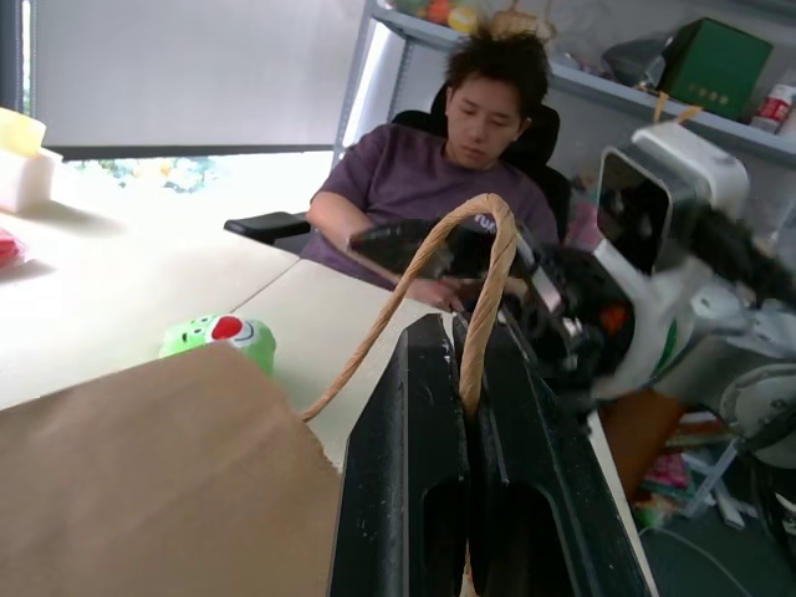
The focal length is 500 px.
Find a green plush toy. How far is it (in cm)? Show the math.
Pixel: (246, 335)
Edge pixels: (168, 330), (275, 349)
Apparent size = sqrt((275 - 168)^2 + (349 - 330)^2) = 109 px
Real size ≈ 8.2 cm
Distance = focal length * real size / apparent size = 500 * 8.2 / 109 = 37.6 cm
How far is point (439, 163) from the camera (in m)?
1.01
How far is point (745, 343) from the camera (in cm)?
24.2
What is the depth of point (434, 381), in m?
0.07
